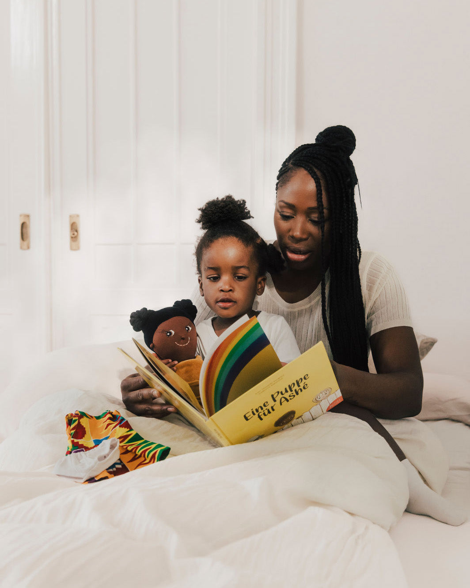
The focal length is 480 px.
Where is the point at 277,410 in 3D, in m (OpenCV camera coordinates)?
(0.06, 0.17, 0.69)

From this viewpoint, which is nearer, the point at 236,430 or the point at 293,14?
the point at 236,430

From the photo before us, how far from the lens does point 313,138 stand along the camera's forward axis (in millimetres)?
1833

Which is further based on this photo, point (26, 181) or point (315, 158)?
point (26, 181)

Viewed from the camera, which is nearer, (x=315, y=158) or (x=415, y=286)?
(x=315, y=158)

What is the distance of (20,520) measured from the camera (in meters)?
0.50

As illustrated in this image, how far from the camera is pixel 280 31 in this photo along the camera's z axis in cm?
182

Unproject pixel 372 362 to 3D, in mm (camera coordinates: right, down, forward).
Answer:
(366, 183, 1284)

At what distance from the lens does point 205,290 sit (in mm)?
1069

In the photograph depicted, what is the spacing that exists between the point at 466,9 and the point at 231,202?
3.86 feet

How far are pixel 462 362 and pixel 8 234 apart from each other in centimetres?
193

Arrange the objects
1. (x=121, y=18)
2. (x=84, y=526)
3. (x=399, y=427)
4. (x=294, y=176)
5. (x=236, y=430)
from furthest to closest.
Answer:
(x=121, y=18), (x=294, y=176), (x=399, y=427), (x=236, y=430), (x=84, y=526)

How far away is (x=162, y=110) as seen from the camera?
79.2 inches

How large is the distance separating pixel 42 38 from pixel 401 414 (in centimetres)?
212

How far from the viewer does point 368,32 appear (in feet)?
5.66

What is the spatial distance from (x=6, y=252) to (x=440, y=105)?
6.16 ft

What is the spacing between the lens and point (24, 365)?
84.2 inches

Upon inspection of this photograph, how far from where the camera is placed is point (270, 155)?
6.11 ft

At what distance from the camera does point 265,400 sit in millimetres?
649

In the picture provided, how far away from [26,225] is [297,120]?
125 cm

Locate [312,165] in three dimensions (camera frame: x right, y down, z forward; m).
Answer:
(0.16, -0.27, 1.00)

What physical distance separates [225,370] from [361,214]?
1.22 m

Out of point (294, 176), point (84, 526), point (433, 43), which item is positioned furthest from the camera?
point (433, 43)
